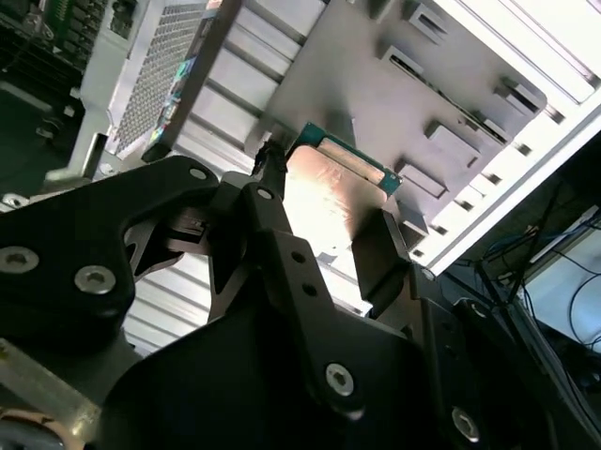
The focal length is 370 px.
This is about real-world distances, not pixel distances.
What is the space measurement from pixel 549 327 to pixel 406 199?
156.6 cm

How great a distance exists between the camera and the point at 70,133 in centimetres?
34.4

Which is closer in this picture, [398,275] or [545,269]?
[398,275]

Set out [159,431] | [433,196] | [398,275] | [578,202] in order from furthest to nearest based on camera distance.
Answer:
[578,202], [433,196], [398,275], [159,431]

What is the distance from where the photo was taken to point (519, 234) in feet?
4.58

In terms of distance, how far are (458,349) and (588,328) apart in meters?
1.81

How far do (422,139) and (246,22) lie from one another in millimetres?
198

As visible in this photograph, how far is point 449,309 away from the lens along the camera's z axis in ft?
0.37

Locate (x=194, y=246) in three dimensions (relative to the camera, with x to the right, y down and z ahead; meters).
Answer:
(-0.031, 0.007, 0.110)

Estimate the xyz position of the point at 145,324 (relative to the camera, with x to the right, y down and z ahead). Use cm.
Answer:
(-22.6, 15.1, 54.2)

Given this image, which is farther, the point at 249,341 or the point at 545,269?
the point at 545,269

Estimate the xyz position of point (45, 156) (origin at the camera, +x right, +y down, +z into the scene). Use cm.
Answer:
(-21.0, -5.5, 30.4)

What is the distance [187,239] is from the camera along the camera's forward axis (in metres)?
0.11

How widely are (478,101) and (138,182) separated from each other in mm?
342

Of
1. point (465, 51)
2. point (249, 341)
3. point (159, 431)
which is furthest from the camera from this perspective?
point (465, 51)

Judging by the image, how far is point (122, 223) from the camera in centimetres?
8.1

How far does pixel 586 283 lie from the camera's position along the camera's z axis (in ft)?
4.38

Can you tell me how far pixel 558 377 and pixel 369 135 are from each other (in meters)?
1.15

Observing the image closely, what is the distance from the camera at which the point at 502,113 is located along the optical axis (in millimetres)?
350

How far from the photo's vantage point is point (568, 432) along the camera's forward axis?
81 mm

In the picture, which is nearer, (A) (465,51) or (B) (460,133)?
(A) (465,51)

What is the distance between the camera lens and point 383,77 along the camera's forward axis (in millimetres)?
340

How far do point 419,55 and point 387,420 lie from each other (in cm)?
33.1
